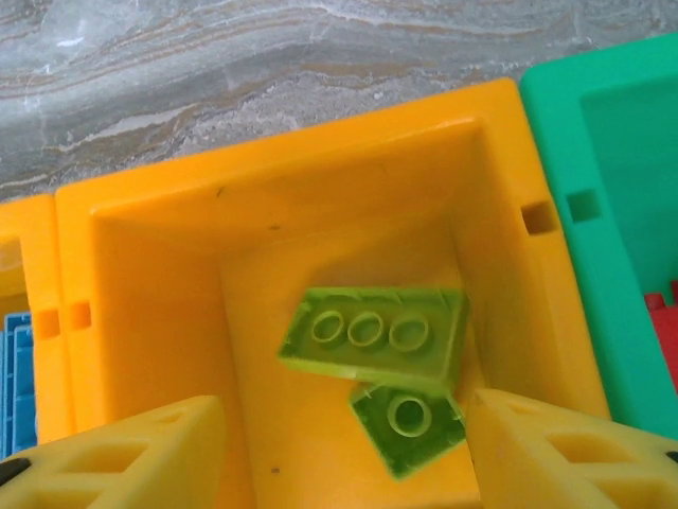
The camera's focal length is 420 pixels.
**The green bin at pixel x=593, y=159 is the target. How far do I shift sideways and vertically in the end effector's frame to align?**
right: 55 mm; up: 52 mm

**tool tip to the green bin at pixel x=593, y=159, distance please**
79 mm

